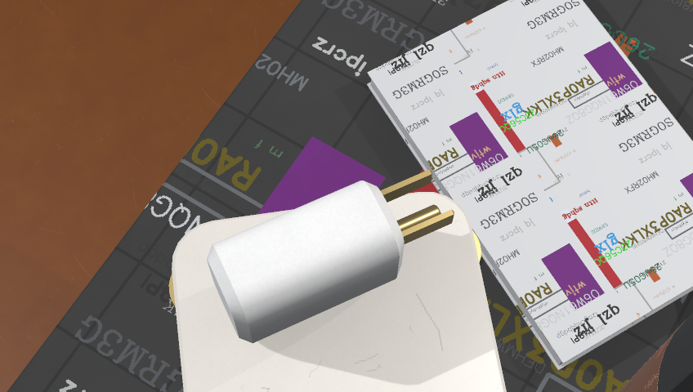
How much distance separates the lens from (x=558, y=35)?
0.67m

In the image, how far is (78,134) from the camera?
1569 mm

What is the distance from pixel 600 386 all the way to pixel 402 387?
0.33 m

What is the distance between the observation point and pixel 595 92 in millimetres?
658

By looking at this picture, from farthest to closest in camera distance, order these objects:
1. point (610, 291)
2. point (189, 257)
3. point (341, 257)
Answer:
point (610, 291), point (189, 257), point (341, 257)

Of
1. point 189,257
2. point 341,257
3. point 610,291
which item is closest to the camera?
point 341,257

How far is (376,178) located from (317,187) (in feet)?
0.11

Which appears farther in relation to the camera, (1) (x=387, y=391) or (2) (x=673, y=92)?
(2) (x=673, y=92)

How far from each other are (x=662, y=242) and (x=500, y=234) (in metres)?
0.09

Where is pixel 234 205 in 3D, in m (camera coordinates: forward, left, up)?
(0.646, 0.064, -0.005)

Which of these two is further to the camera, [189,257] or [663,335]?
[663,335]

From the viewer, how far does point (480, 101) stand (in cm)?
65.6

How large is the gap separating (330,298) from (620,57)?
0.42 m

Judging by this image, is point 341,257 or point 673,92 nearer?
point 341,257

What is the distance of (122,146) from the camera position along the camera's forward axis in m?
1.56

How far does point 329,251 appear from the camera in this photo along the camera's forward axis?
0.28 metres

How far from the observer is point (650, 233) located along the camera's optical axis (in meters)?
0.62

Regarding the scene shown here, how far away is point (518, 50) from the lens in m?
0.67

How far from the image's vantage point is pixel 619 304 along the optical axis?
60.7cm

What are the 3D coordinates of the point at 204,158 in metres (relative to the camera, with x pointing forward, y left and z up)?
(0.658, 0.082, 0.022)

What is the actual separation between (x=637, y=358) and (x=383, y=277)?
1.147ft

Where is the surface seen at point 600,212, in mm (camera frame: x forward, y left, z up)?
(628, -140, -9)

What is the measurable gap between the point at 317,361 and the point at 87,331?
0.34 metres
